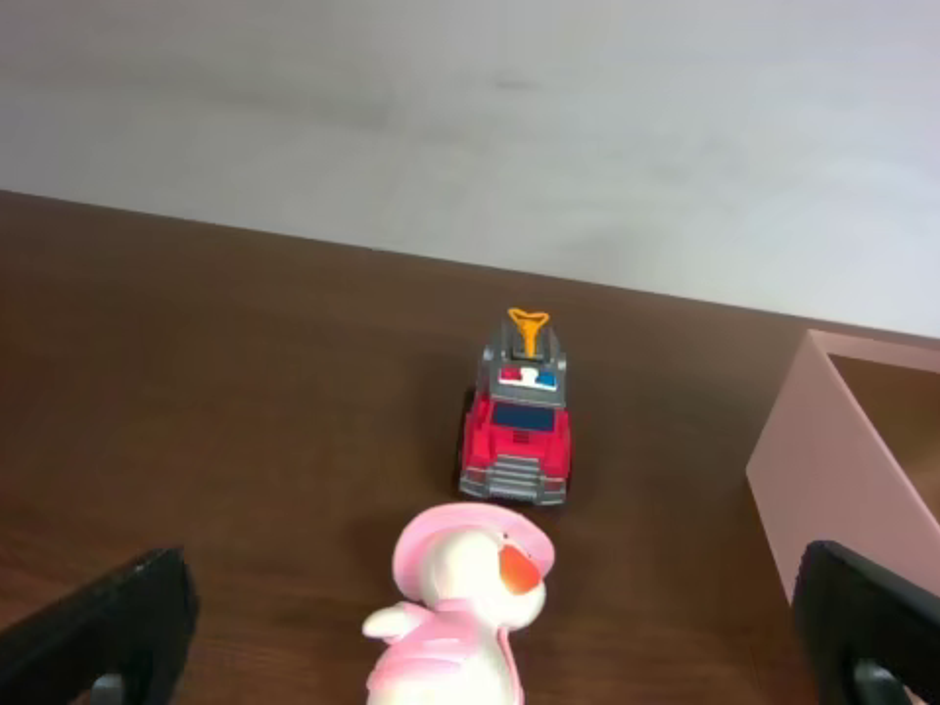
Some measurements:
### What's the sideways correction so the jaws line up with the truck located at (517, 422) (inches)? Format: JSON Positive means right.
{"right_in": 0.4}

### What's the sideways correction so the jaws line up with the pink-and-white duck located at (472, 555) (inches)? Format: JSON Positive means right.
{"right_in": -0.4}

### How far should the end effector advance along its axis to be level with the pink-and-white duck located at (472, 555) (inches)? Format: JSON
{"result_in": 4.3}

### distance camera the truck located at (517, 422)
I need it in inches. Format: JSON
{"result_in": 12.7}

